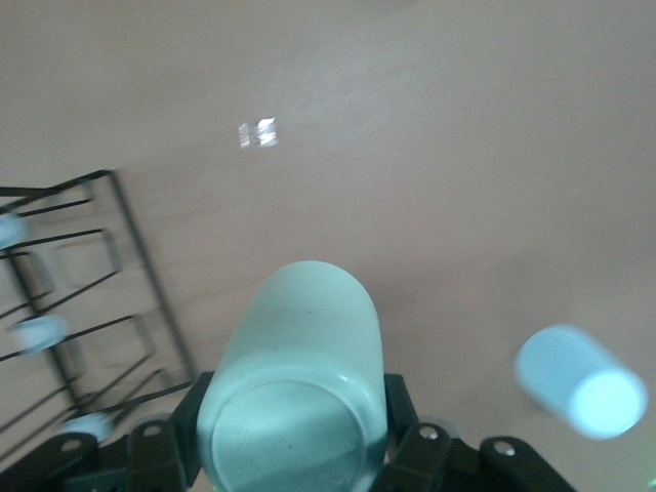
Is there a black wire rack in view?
Yes, there is a black wire rack on the left.
How far from the camera would you say the light blue cup seen at column 578, row 382 is?
31.5 cm
depth of pixel column 172, row 377
40.9 cm
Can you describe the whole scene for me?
A black gripper at the bottom of the view is around a pale blue-green cup, above a plain greyish-beige surface. A light blue cup lies on its side to the right, and a black wire rack with light blue tips stands on the left. A small shiny, clear-looking piece is on the surface near the top.
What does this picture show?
It shows a close-up from a gripper's camera of a pale blue-green cup between black jaws, with another light blue cup and a black wire rack nearby.
